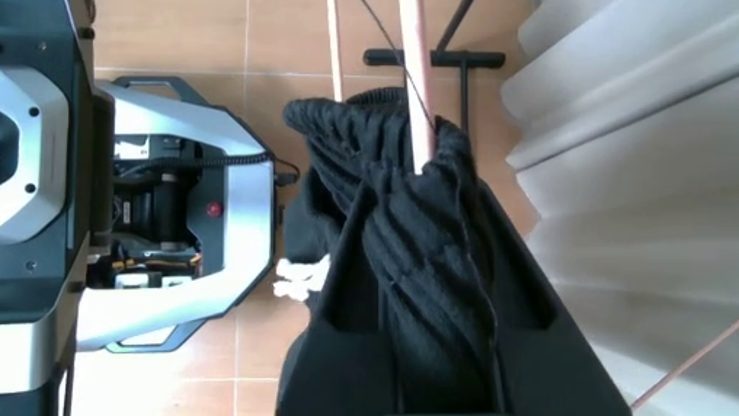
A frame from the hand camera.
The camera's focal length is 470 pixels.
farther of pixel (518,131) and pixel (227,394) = pixel (518,131)
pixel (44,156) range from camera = 0.4 m
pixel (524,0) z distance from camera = 1.4 m
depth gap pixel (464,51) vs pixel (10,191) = 1.0 m
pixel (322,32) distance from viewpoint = 1.3 m
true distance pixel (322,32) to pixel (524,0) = 0.6 m
